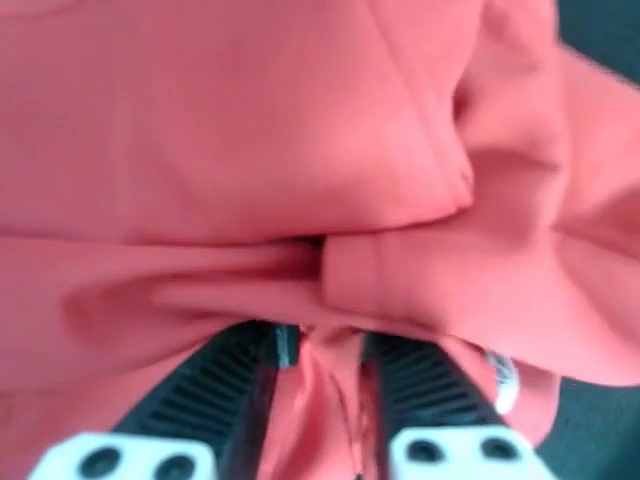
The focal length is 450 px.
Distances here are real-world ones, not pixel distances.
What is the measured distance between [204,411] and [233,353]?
1.8 centimetres

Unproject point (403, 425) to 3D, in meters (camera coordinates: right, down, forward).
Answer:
(0.016, 0.035, 0.083)

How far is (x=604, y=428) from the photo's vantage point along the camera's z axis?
6.37 inches

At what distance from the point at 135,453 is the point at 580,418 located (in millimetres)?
153

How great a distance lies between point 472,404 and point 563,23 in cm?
13.6

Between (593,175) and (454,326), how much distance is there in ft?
0.186

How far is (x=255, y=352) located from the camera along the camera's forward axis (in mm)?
104

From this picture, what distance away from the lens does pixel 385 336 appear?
0.359 feet

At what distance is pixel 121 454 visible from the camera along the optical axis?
0.075m

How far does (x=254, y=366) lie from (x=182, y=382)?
0.051 ft

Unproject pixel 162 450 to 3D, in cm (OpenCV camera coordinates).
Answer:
(-2.5, 3.6, 7.5)

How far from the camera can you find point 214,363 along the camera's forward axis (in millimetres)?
99

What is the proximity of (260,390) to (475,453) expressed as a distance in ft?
0.149

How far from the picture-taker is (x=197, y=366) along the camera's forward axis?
0.098 metres

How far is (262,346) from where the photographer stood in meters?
0.106

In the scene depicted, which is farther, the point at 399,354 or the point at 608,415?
the point at 608,415

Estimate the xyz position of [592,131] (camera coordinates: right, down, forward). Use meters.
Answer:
(0.074, -0.027, 0.122)

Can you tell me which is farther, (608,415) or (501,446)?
(608,415)

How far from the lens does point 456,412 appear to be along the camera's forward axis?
8.5 cm

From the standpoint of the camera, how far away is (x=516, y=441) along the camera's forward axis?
0.078 meters
